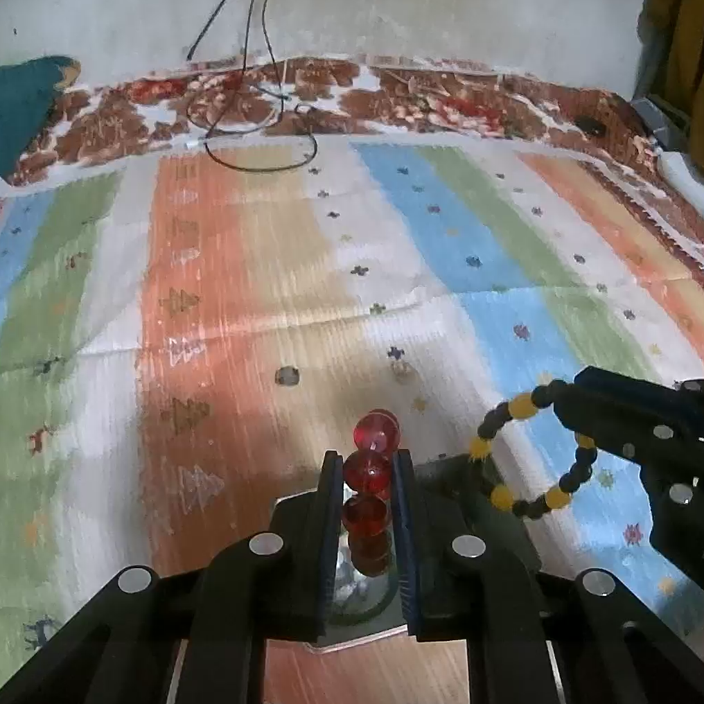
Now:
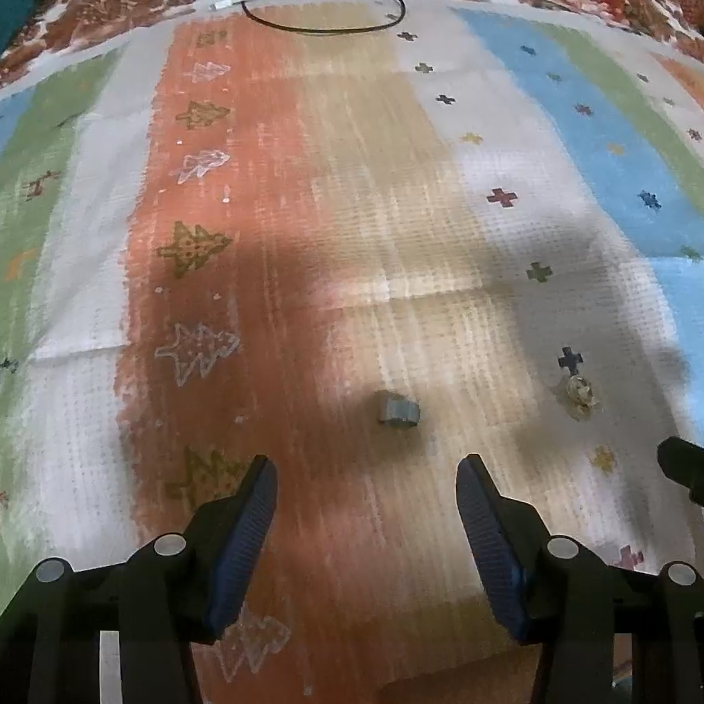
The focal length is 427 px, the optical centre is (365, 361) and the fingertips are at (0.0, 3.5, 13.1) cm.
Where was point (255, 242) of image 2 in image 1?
[214, 300]
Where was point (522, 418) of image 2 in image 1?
[363, 383]
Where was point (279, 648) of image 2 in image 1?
[217, 493]
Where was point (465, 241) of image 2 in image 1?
[333, 296]
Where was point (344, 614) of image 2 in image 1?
[256, 477]
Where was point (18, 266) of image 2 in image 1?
[63, 307]
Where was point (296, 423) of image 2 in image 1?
[234, 385]
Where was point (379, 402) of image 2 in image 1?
[279, 375]
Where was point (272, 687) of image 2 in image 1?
[211, 518]
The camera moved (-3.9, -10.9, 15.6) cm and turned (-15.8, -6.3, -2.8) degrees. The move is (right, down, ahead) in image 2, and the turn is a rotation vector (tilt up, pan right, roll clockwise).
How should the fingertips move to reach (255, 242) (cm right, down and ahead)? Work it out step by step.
Same point in image 1: (214, 300)
Lens distortion: small
With the camera's turn undone = (214, 300) rotated by (15.8, 6.3, 2.8) degrees = (261, 169)
Disparity in y = 169 − 242 = -73 px
Pixels from centre = 169 − 361 = -192 px
Depth = (focal length × move down − pixels from centre × move ahead) / disparity = (427 × (-10.9) − (-192) × 15.6) / (-73) = (-4654.3 − (-2995.2)) / (-73) = -1659.1 / (-73) = 22.7 cm
Right of the camera ≈ -6.2 cm
Down from the camera ≈ -6.6 cm
From the fingertips = (right, down, depth) − fingertips = (-6.2, -6.6, 22.7) − (0.0, 3.5, 13.1) = (-6.2, -10.1, 9.6) cm
Between the fingers? no
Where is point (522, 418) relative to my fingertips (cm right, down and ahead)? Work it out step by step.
Same point in image 1: (363, 383)
Lens distortion: small
With the camera's turn undone = (363, 383) rotated by (15.8, 6.3, 2.8) degrees = (413, 264)
Disparity in y = 264 − 418 = -154 px
Pixels from centre = 264 − 361 = -97 px
Depth = (focal length × move down − pixels from centre × move ahead) / disparity = (427 × (-10.9) − (-97) × 15.6) / (-154) = (-4654.3 − (-1513.2)) / (-154) = -3141.1 / (-154) = 20.4 cm
Right of the camera ≈ 7.9 cm
Down from the camera ≈ 2.9 cm
From the fingertips = (right, down, depth) − fingertips = (7.9, 2.9, 20.4) − (0.0, 3.5, 13.1) = (7.9, -0.6, 7.3) cm
Between the fingers? no
